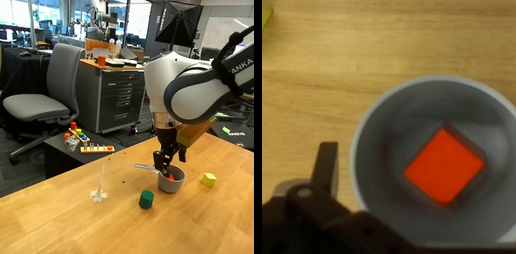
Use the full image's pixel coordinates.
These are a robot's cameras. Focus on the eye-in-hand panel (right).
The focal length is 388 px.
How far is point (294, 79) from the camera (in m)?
0.255
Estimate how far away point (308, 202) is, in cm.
11.2
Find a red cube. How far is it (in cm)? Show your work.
Location: (445, 165)
Endpoints: (422, 191), (464, 144)
Apparent span = √((464 − 422)² + (191 − 144)²) = 63 px
True span ≈ 3.3 cm
Depth = focal length × true span / apparent span = 388 × 3.3 / 63 = 20.3 cm
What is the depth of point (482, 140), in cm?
22.5
